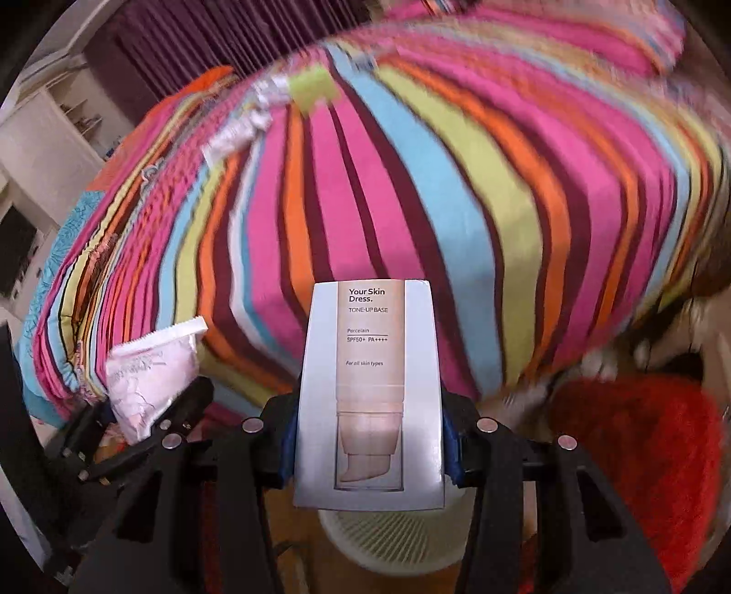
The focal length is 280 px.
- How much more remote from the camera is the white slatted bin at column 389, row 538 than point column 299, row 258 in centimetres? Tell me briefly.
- 16.0 centimetres farther.
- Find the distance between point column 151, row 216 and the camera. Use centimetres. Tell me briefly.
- Roughly 36.1 centimetres from the viewpoint.
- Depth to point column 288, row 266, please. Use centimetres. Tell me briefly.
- Somewhere near 17.6 centimetres.
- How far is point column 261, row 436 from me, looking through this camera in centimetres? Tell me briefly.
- Looks like 7.2 centimetres.
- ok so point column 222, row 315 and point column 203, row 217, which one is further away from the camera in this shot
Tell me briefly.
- Point column 203, row 217, by depth.
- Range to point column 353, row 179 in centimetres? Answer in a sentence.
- Point column 353, row 179 sits about 18.6 centimetres away.
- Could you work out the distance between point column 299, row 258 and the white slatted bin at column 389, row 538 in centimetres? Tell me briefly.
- roughly 45.3 centimetres
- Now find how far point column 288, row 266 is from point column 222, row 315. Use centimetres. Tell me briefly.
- 6.5 centimetres
